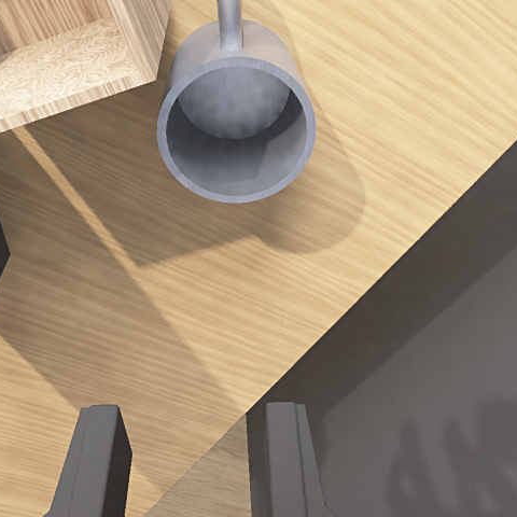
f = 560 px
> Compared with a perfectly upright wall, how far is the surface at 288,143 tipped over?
2°.
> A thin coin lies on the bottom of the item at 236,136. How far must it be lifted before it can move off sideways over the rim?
5.6cm.
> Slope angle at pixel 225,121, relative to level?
0°.
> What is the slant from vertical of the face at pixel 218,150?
2°.
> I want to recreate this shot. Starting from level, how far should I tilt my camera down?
51°.
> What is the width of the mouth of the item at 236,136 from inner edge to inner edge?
6.2cm.
